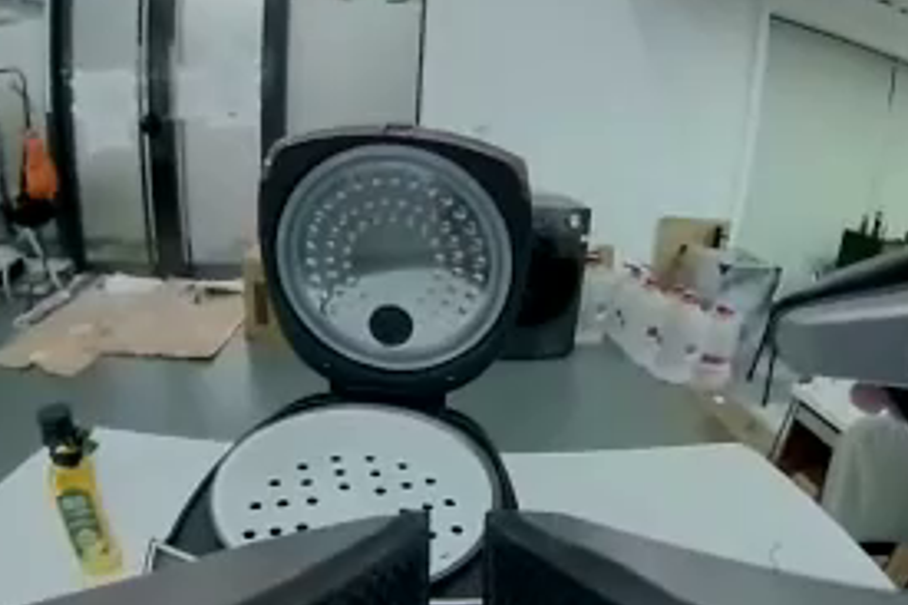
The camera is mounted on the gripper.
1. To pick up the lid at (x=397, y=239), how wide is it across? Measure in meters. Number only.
0.258
